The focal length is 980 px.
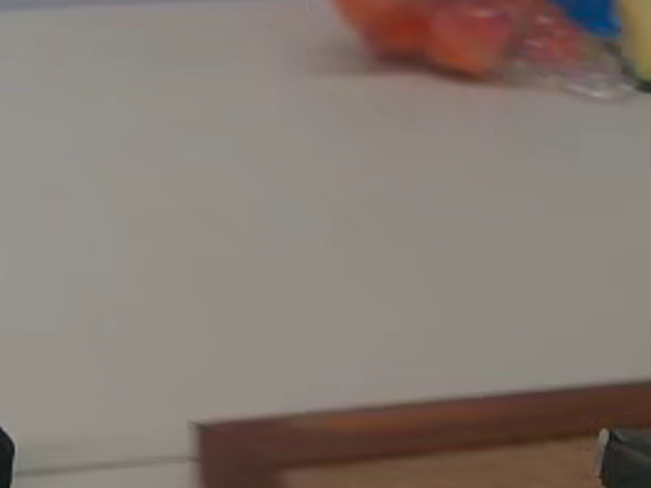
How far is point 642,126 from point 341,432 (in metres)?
0.274

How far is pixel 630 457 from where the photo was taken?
102mm

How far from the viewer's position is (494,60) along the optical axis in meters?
0.478

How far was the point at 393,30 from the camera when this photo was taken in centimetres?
47.4

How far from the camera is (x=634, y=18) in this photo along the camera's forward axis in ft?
1.577

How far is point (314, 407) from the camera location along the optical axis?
0.269m

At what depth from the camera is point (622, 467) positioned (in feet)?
0.339

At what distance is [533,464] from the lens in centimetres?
24.7

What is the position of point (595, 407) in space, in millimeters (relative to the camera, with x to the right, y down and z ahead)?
(73, 45, 271)

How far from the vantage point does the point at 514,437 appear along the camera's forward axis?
0.835 ft

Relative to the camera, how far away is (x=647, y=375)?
0.291 meters

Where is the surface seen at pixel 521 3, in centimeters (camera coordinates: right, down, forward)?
(8.6, -10.6, 46.5)

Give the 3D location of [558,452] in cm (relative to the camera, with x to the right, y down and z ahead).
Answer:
(5.9, 5.4, 25.2)
